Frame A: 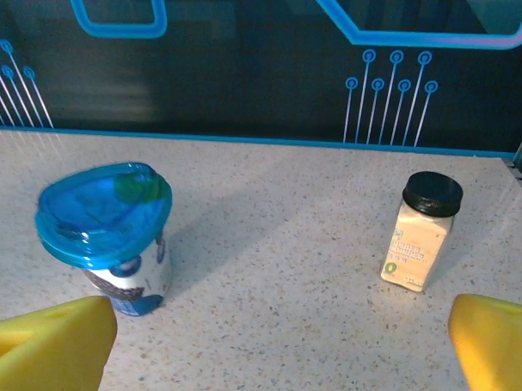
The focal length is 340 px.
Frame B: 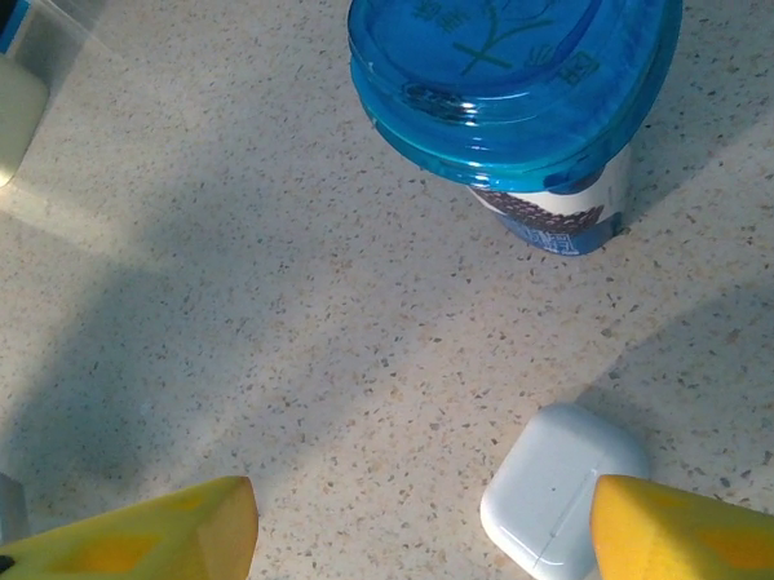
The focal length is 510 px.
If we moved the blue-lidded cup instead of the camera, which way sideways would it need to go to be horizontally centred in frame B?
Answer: Left
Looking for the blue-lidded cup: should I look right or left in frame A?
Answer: Left
